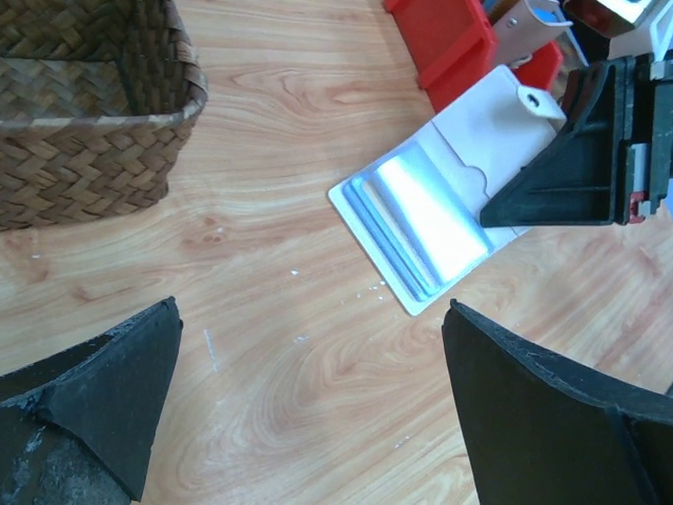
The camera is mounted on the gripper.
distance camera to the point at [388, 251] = 0.31 meters.
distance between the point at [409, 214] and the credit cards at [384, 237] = 0.02 meters.
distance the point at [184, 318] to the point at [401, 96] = 0.28 meters.
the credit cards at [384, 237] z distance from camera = 0.32 meters.
